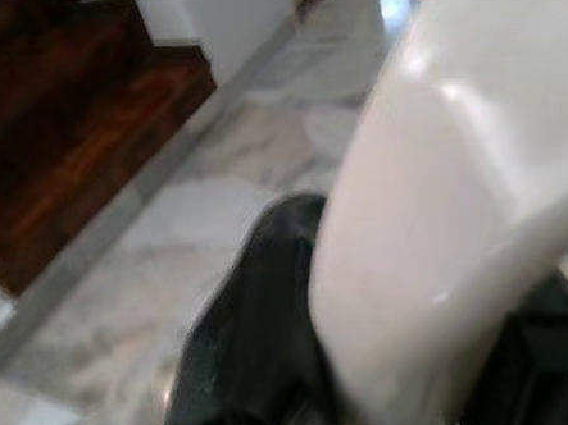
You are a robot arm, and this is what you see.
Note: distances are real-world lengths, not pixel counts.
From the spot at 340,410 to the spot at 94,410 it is 104 cm.
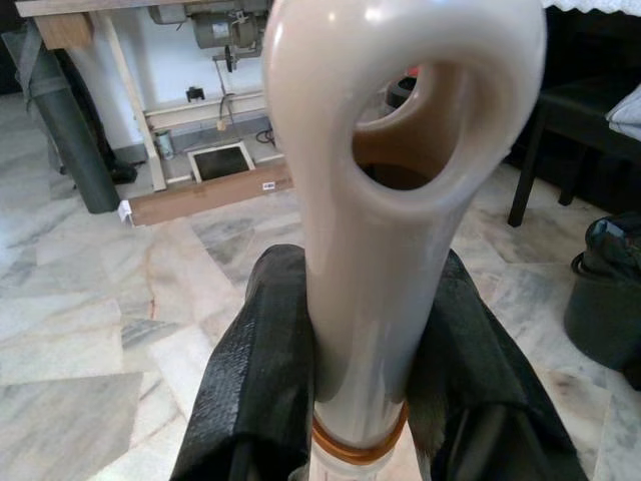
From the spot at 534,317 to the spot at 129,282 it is 114 cm.
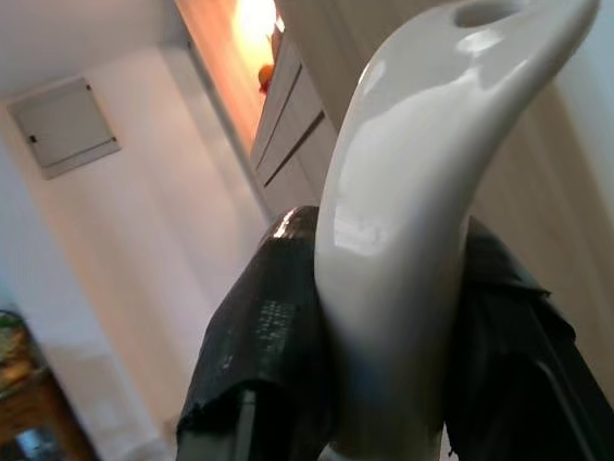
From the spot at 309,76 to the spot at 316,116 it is 9 cm.
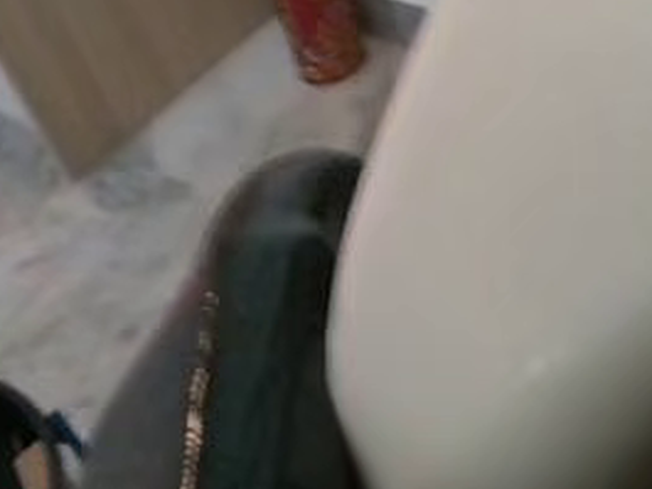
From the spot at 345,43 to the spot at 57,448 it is 72 cm.
